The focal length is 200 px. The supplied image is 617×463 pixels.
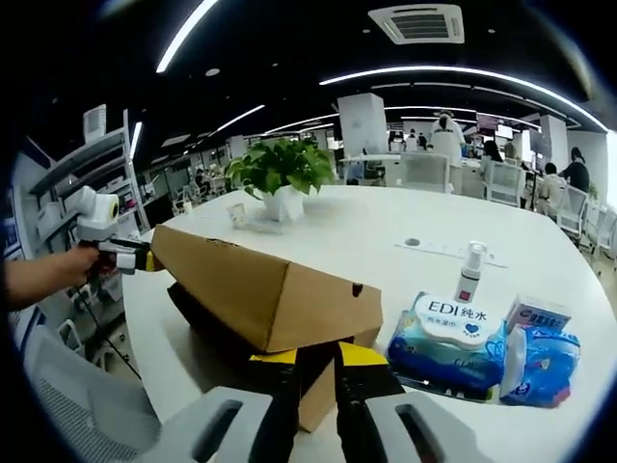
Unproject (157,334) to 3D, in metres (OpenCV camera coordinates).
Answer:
(-0.317, 0.170, 0.283)

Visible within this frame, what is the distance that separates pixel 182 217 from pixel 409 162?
195.7 cm

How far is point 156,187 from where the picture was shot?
4.773 m

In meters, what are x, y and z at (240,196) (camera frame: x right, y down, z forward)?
(-0.582, -0.389, 1.418)

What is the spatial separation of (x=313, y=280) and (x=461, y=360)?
185 mm

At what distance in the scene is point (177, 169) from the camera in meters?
5.178

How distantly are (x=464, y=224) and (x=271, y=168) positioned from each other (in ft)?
2.081

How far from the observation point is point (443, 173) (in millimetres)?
1452

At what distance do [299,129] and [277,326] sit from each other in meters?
6.508

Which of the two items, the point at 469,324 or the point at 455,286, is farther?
the point at 455,286

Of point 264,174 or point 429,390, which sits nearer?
point 429,390

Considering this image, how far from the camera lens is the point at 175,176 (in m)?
5.171

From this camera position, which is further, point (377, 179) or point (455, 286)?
point (377, 179)

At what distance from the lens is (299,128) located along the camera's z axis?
17.814 ft

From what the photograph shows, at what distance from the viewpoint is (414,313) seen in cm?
21.1

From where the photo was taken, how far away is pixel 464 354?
14.5cm

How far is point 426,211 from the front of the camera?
647 millimetres

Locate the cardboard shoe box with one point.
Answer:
(318, 400)
